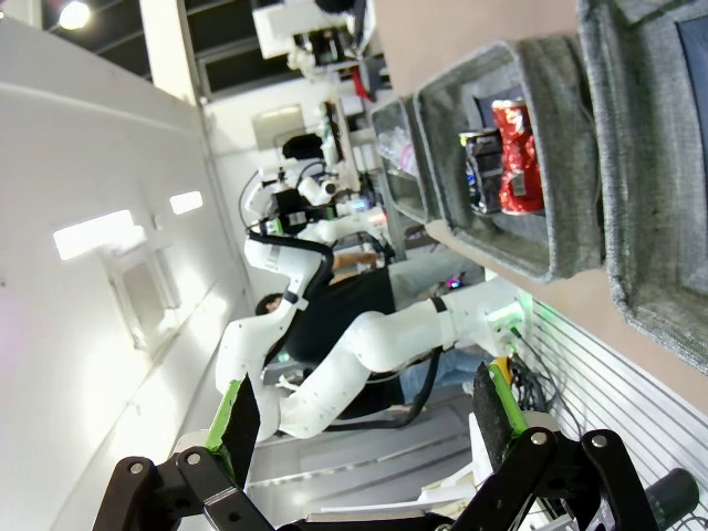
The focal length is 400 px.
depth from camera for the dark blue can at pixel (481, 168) About 49 cm.
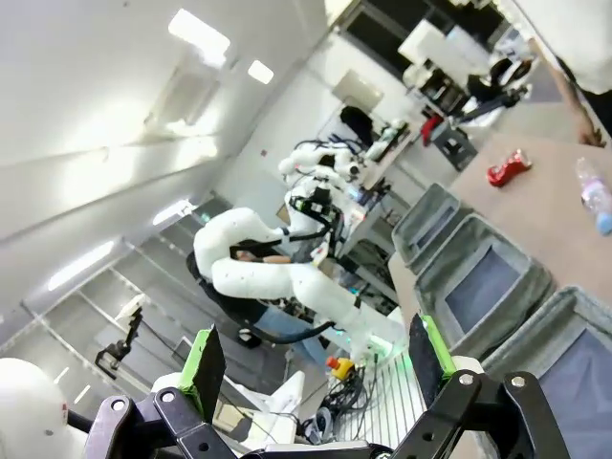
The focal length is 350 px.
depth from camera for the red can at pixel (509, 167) About 76 cm.
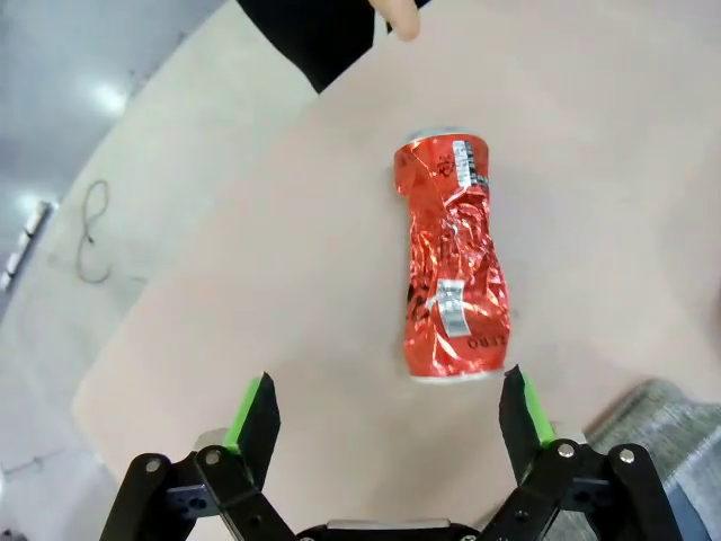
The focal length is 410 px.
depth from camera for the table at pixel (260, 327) About 25 cm.
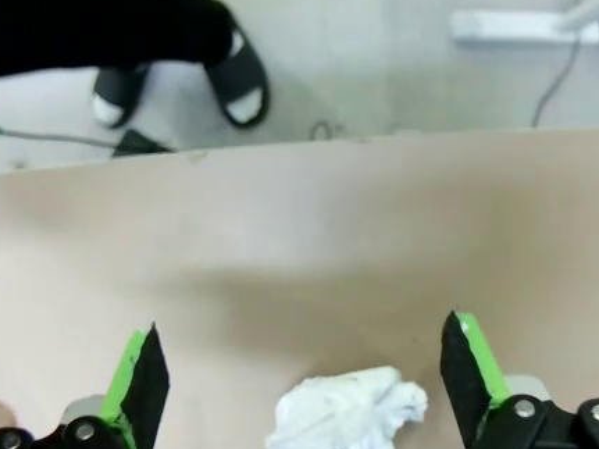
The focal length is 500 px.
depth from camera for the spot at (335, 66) About 100 cm.
